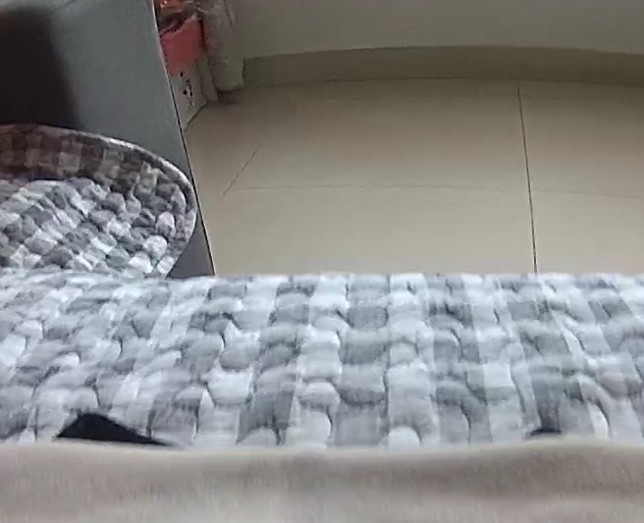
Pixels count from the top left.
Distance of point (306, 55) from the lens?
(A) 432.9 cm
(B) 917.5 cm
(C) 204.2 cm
(C)
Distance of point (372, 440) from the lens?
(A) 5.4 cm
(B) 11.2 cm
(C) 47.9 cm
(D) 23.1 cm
(D)
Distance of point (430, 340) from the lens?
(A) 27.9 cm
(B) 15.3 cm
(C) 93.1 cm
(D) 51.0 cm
(A)
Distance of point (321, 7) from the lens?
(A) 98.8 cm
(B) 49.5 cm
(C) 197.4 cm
(C)
